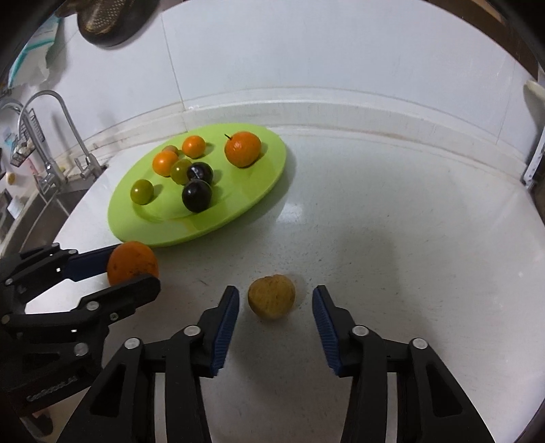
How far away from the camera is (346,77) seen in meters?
0.22

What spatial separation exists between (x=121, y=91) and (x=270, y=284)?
45.2 centimetres

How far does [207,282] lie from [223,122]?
265mm

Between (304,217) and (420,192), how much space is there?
13.7 centimetres

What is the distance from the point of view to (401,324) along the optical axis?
0.369 ft

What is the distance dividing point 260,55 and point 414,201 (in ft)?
0.89

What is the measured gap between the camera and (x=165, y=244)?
149 millimetres

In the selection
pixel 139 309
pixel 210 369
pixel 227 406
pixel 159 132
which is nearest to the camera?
pixel 210 369

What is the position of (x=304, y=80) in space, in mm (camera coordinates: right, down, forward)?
(42, -217, 237)

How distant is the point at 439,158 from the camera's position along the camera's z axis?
8.98 inches

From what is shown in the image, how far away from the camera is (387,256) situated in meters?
0.14

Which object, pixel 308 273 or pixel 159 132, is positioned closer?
pixel 308 273

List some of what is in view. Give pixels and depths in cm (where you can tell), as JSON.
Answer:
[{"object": "small yellowish-brown fruit", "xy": [271, 295], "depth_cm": 11.4}, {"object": "steel faucet", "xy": [89, 160]}]

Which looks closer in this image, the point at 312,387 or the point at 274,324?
the point at 312,387

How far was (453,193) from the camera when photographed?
183mm

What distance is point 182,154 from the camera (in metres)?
0.26

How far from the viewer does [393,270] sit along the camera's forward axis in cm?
13.8

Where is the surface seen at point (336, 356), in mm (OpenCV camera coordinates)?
(23, 47, 68)
